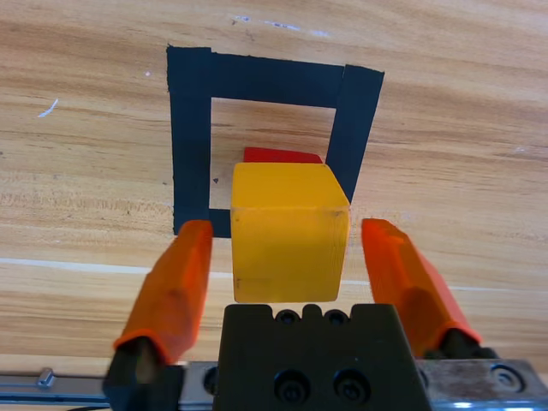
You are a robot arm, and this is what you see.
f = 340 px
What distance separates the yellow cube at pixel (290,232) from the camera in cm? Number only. 11.1
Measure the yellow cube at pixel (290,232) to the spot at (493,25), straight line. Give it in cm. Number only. 13.8
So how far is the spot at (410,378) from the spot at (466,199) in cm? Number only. 16.3
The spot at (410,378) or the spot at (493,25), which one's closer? spot at (410,378)
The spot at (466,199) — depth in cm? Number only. 19.7
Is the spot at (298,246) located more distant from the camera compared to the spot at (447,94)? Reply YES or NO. NO
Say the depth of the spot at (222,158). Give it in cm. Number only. 17.9
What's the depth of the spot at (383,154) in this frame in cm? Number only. 18.1
